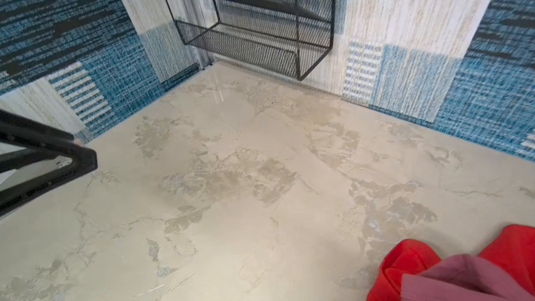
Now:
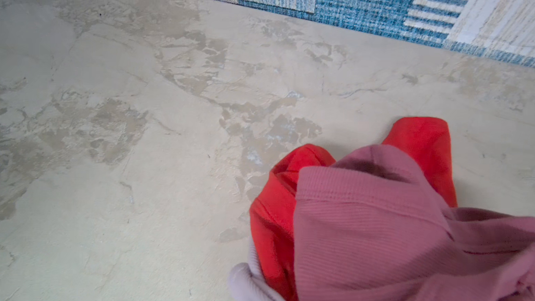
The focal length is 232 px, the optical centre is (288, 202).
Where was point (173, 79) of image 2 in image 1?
[316, 153]
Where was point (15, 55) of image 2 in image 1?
[218, 120]
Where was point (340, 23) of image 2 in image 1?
[456, 134]
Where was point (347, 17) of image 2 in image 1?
[463, 130]
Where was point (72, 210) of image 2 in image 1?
[236, 228]
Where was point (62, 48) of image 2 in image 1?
[246, 120]
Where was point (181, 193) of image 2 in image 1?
[313, 238]
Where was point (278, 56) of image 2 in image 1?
[400, 151]
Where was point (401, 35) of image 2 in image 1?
[517, 152]
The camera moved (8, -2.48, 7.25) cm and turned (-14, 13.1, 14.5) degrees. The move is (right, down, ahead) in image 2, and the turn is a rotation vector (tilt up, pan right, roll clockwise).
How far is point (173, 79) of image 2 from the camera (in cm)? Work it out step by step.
In image 1: (316, 153)
Lens distortion: small, but non-square pixels can throw off triangulation
Estimated depth ~ 31.4 cm
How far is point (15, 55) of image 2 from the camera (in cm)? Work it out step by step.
In image 1: (218, 120)
Lens distortion: small, but non-square pixels can throw off triangulation
Estimated depth ~ 32.8 cm
